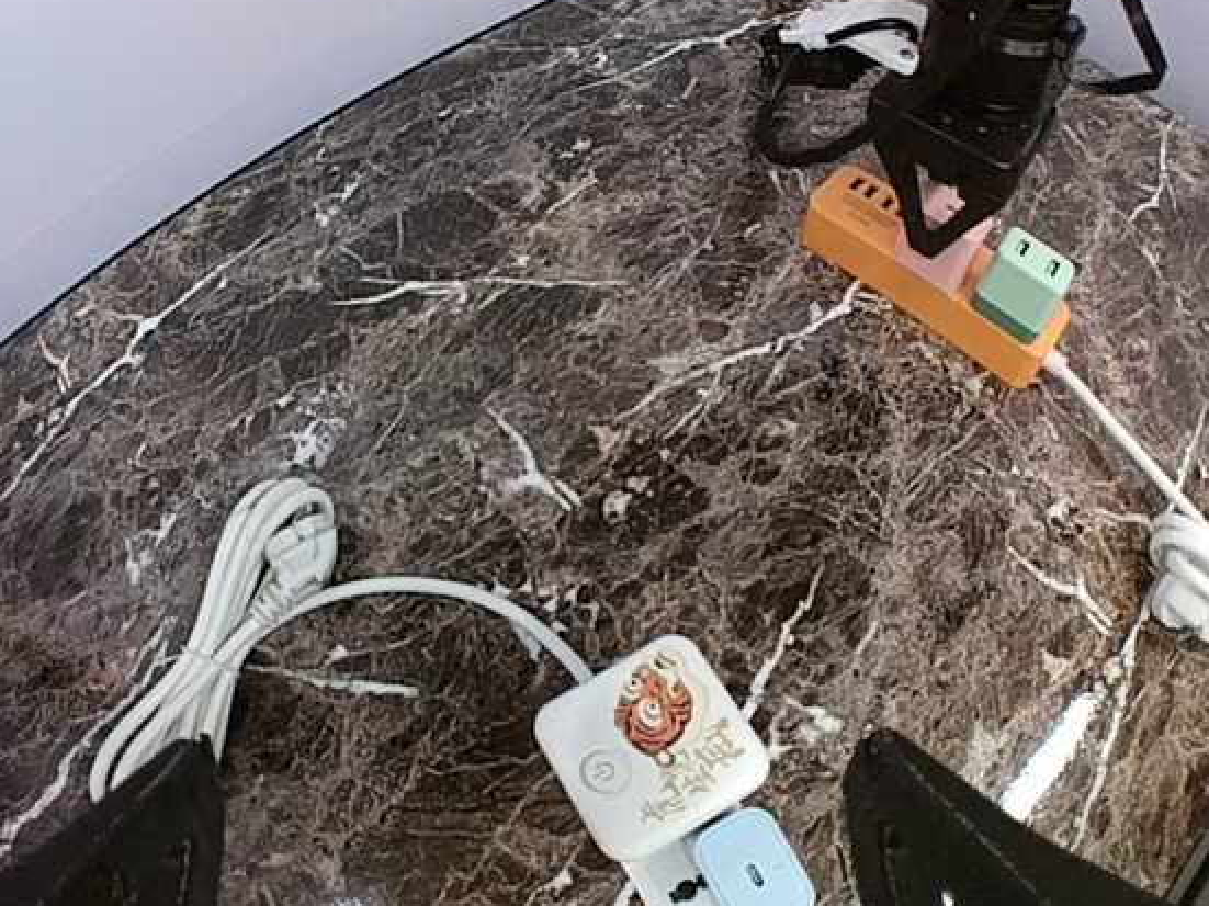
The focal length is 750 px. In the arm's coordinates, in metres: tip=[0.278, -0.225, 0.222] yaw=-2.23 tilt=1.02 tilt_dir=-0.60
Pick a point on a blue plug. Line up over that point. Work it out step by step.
Blue plug: pixel (751, 869)
Spot straight below the gripper: (583, 815)
Gap right in the image ≈ 0.051 m
Gap up in the image ≈ -0.021 m
Image right, in the arm's axes = (cos(yaw), sin(yaw)) = (cos(-2.23), sin(-2.23)) = (-0.612, -0.790)
Image up, in the arm's axes = (-sin(yaw), cos(yaw)) = (0.790, -0.612)
Move = gap right * image right + gap up * image up = 0.051 * (-0.612, -0.790) + (-0.021) * (0.790, -0.612) = (-0.048, -0.027) m
New position = tip + move = (0.278, -0.225) + (-0.048, -0.027) = (0.230, -0.252) m
Length of the move = sqrt((-0.048)^2 + (-0.027)^2) = 0.055 m
Lined up before moving (within 0.02 m)? 0.055 >= 0.02, so no
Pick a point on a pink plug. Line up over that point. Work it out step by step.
Pink plug: pixel (946, 268)
Spot straight below the gripper: (583, 815)
Gap right in the image ≈ 0.195 m
Gap up in the image ≈ 0.233 m
Image right, in the arm's axes = (cos(yaw), sin(yaw)) = (cos(-2.23), sin(-2.23)) = (-0.612, -0.790)
Image up, in the arm's axes = (-sin(yaw), cos(yaw)) = (0.790, -0.612)
Move = gap right * image right + gap up * image up = 0.195 * (-0.612, -0.790) + 0.233 * (0.790, -0.612) = (0.065, -0.297) m
New position = tip + move = (0.278, -0.225) + (0.065, -0.297) = (0.343, -0.522) m
Length of the move = sqrt(0.065^2 + (-0.297)^2) = 0.304 m
Lined up before moving (within 0.02 m)? 0.304 >= 0.02, so no
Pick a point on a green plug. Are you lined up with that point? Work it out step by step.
Green plug: pixel (1019, 295)
Spot straight below the gripper: (583, 815)
Gap right in the image ≈ 0.219 m
Gap up in the image ≈ 0.200 m
Image right, in the arm's axes = (cos(yaw), sin(yaw)) = (cos(-2.23), sin(-2.23)) = (-0.612, -0.790)
Image up, in the arm's axes = (-sin(yaw), cos(yaw)) = (0.790, -0.612)
Move = gap right * image right + gap up * image up = 0.219 * (-0.612, -0.790) + 0.200 * (0.790, -0.612) = (0.024, -0.295) m
New position = tip + move = (0.278, -0.225) + (0.024, -0.295) = (0.302, -0.520) m
Length of the move = sqrt(0.024^2 + (-0.295)^2) = 0.296 m
Lined up (within 0.02 m)? 0.296 >= 0.02, so no
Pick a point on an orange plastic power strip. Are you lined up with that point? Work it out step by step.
Orange plastic power strip: pixel (854, 229)
Spot straight below the gripper: (583, 815)
Gap right in the image ≈ 0.159 m
Gap up in the image ≈ 0.276 m
Image right, in the arm's axes = (cos(yaw), sin(yaw)) = (cos(-2.23), sin(-2.23)) = (-0.612, -0.790)
Image up, in the arm's axes = (-sin(yaw), cos(yaw)) = (0.790, -0.612)
Move = gap right * image right + gap up * image up = 0.159 * (-0.612, -0.790) + 0.276 * (0.790, -0.612) = (0.121, -0.295) m
New position = tip + move = (0.278, -0.225) + (0.121, -0.295) = (0.399, -0.520) m
Length of the move = sqrt(0.121^2 + (-0.295)^2) = 0.319 m
Lined up (within 0.02 m)? 0.319 >= 0.02, so no
